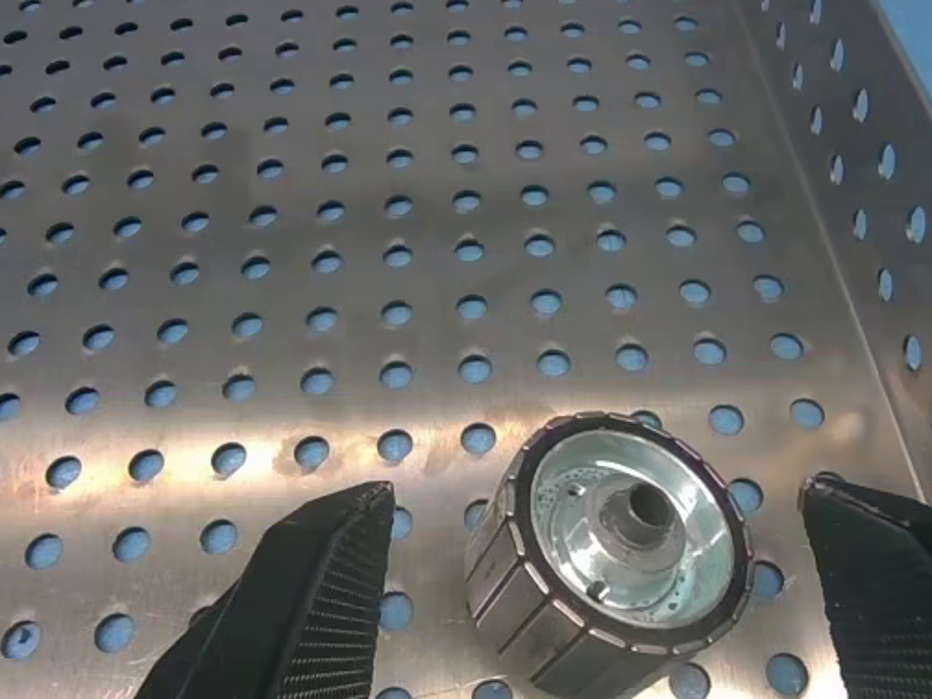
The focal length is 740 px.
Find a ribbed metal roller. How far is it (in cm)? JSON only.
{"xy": [611, 557], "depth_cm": 10.0}
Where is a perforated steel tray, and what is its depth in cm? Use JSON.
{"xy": [489, 200], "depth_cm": 17.7}
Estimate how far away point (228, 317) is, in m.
0.160
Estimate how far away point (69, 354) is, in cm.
15.6
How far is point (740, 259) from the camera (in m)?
0.168
